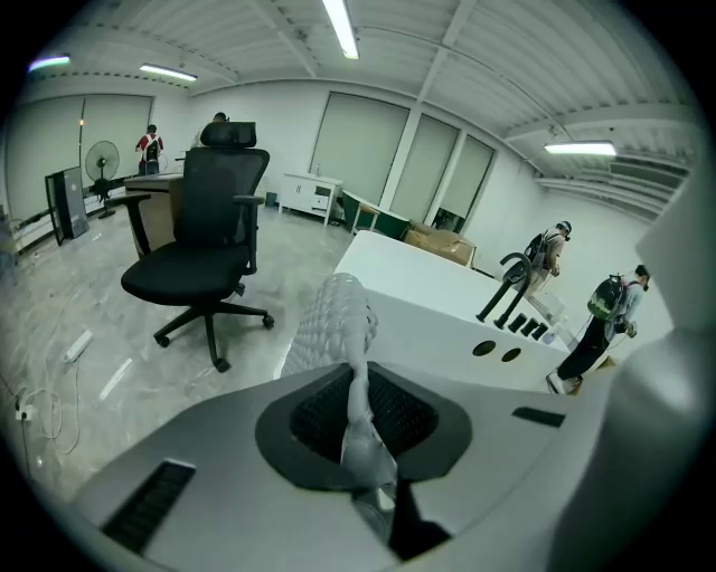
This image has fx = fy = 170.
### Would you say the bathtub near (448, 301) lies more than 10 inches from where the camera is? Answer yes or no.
Yes.

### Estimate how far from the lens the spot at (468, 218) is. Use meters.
3.014

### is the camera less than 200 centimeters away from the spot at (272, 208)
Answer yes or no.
No.

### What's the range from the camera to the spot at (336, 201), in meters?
2.914

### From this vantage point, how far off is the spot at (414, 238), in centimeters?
216.2

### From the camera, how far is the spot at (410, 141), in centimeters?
249.4

